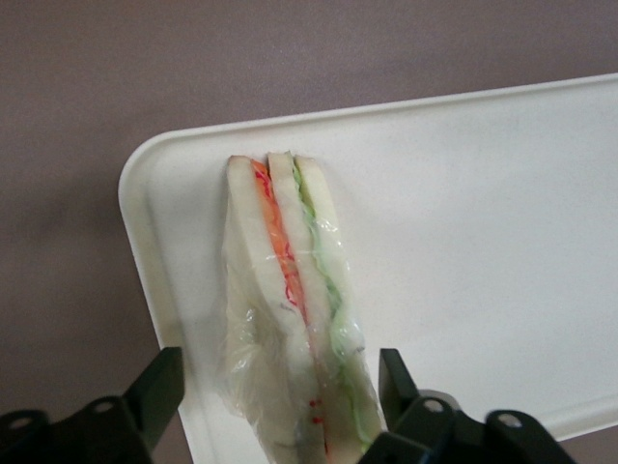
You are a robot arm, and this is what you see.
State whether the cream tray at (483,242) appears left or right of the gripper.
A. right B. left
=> A.
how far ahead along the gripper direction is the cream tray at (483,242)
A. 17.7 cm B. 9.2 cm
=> B.
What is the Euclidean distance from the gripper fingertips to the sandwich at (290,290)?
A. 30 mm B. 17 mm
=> A.
